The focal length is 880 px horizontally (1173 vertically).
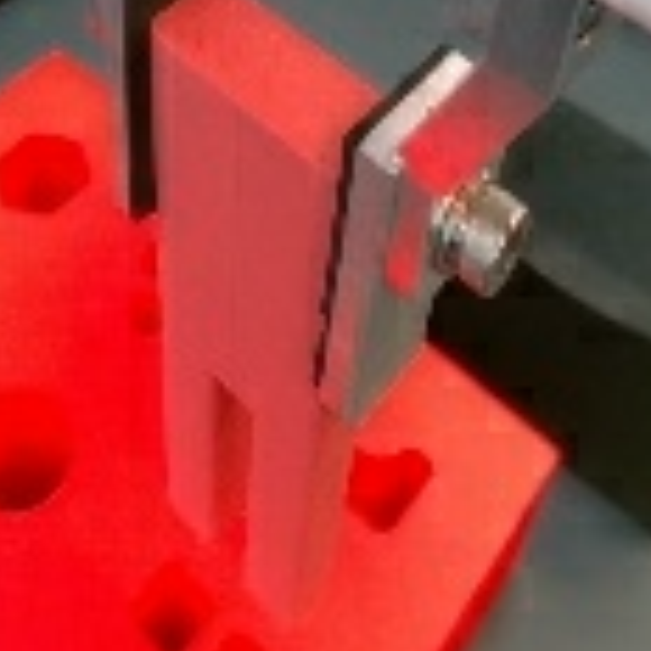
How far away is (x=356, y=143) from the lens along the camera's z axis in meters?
0.11

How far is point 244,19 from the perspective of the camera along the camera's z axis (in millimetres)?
132

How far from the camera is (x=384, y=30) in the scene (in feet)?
1.56

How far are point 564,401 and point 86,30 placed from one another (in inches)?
10.78

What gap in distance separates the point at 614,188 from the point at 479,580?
0.618ft

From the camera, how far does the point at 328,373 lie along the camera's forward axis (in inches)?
5.10

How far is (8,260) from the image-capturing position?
288mm

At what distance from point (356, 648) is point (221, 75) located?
0.14 metres

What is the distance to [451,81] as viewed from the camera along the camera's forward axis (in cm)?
11.1

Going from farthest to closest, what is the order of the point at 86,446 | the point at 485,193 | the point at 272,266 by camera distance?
the point at 86,446
the point at 272,266
the point at 485,193

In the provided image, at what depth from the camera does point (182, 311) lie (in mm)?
155

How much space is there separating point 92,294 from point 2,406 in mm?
41

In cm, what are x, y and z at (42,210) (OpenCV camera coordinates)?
(-11.2, -3.4, 33.9)

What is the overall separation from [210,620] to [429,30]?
31.3cm

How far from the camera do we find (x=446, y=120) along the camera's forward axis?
109 mm

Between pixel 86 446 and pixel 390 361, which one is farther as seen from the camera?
pixel 86 446

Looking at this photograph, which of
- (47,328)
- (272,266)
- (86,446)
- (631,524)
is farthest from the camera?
(631,524)

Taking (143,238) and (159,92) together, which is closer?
(159,92)

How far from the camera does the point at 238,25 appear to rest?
0.13 m

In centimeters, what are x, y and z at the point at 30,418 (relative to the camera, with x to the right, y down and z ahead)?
(-9.3, 2.2, 26.7)

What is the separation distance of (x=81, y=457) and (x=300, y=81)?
152 millimetres

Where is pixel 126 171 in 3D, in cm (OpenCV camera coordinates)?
(-3.2, -1.9, 14.1)

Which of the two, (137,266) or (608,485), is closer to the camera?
(137,266)
